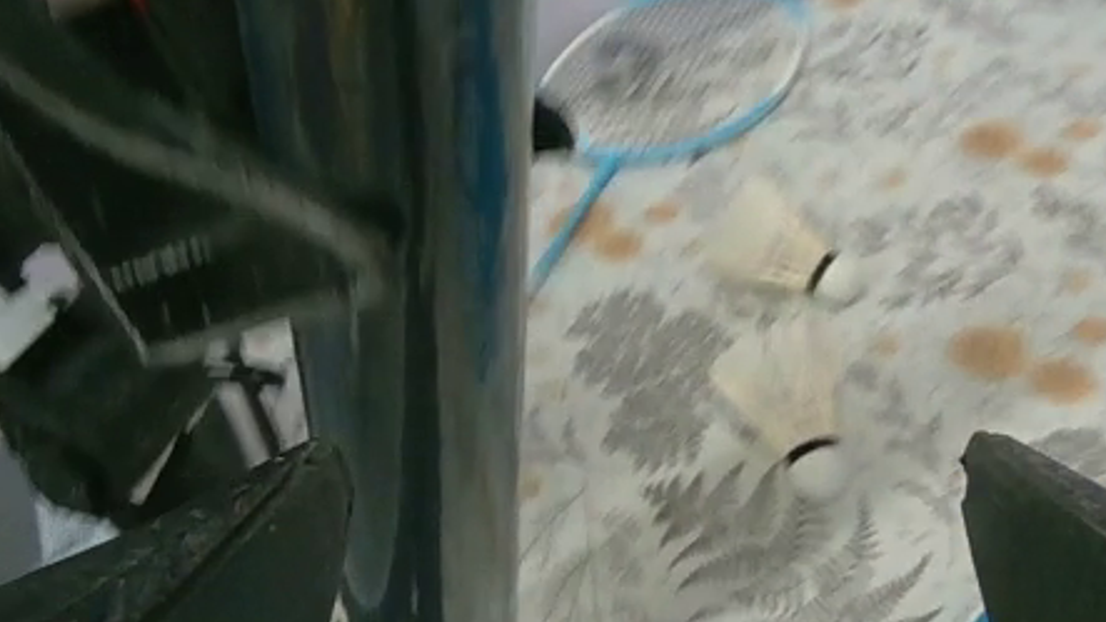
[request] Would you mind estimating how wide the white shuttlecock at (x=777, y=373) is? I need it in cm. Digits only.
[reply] 4.7
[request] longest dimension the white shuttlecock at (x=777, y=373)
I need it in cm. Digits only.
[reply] 6.9
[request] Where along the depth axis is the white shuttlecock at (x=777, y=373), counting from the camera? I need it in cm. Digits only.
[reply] 50.6
